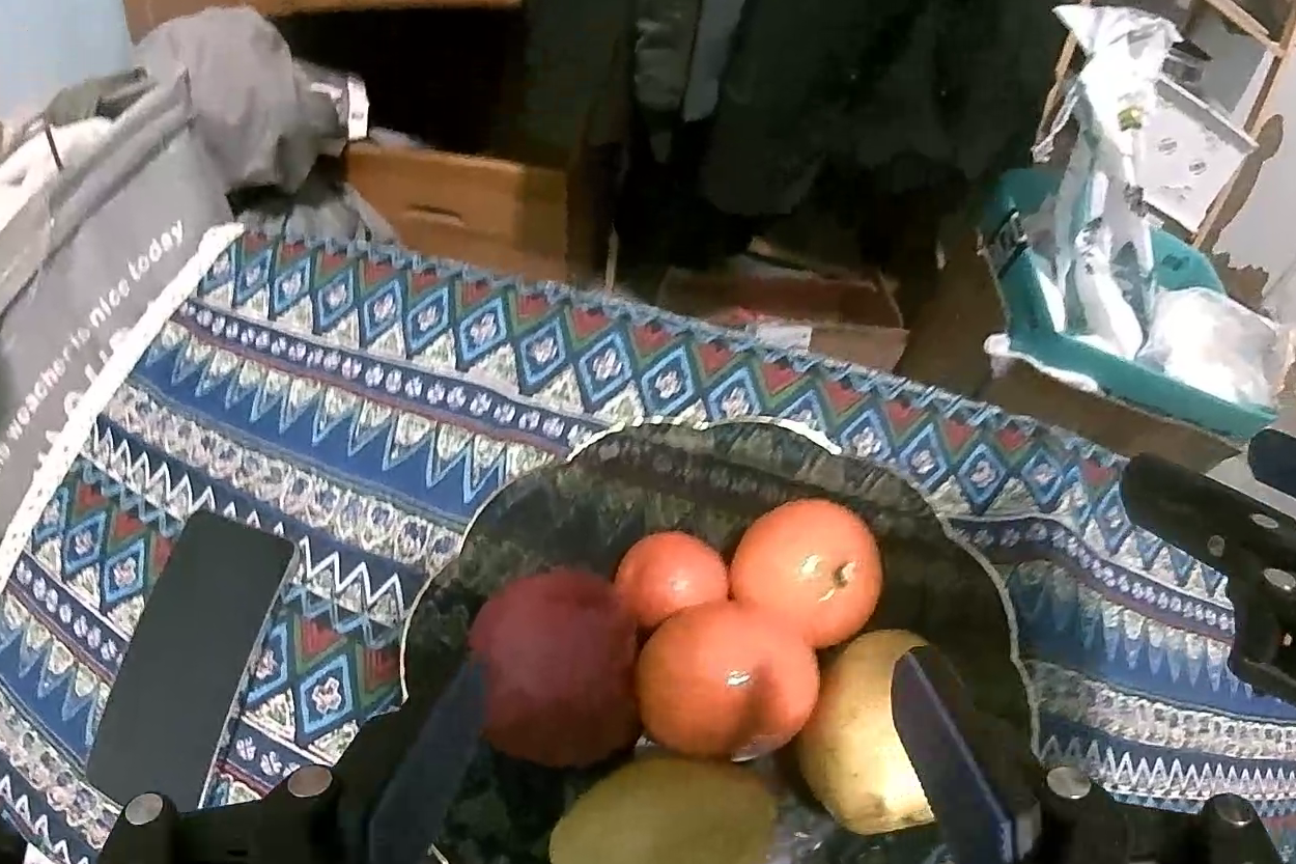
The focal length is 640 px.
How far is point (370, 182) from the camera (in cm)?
70.5
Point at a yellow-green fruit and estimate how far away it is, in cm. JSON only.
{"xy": [666, 837], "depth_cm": 18.2}
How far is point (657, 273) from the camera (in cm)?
77.8
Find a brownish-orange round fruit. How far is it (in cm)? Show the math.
Location: (809, 561)
Opposite edges: (749, 527), (875, 605)
Apparent size = √((875 - 749)² + (605 - 527)²) = 148 px
Actual size ≈ 6.1 cm
Distance from the camera = focal length · actual size / apparent size = 640 · 6.1 / 148 = 26.4 cm
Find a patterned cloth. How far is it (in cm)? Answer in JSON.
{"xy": [342, 397], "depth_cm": 31.0}
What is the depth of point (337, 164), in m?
0.676
